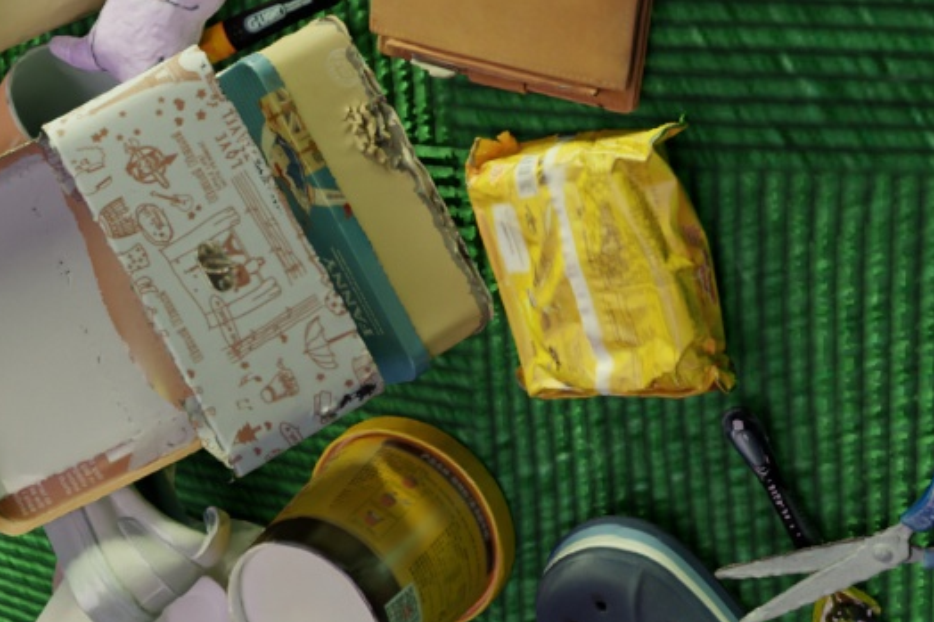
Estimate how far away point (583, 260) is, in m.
0.718
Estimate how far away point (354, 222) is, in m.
0.752
